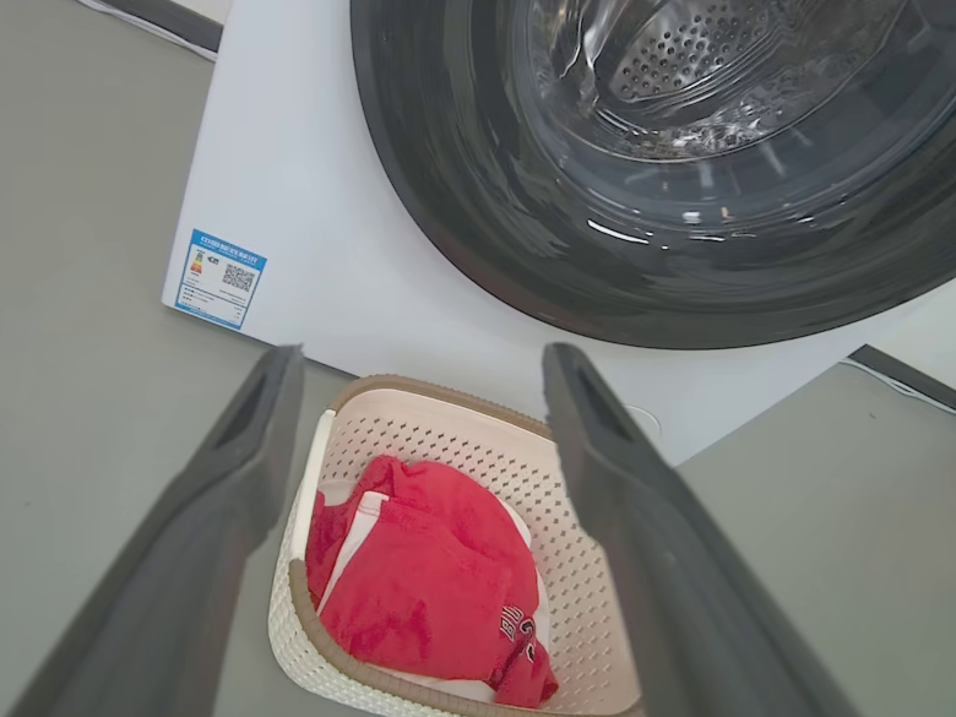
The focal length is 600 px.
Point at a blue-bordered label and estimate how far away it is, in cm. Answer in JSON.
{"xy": [220, 275], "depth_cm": 58.0}
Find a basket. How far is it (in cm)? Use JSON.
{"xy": [405, 418], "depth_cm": 55.4}
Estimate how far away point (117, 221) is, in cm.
70.5
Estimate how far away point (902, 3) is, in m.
0.39
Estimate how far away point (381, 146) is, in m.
0.43
